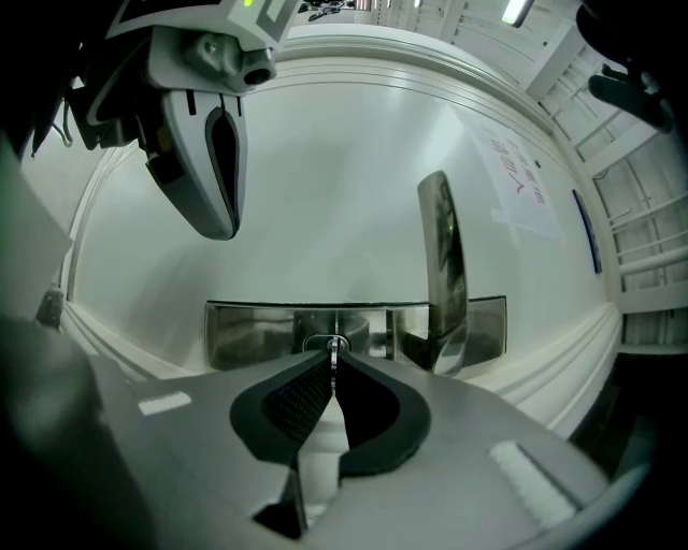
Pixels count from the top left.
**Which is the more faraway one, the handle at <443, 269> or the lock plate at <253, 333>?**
The lock plate

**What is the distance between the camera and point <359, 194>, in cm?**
About 16.8cm

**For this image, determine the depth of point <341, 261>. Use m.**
About 0.154m

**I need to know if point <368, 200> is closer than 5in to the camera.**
No

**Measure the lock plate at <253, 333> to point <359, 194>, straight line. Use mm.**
About 176mm

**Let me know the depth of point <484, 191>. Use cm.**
About 17.3cm

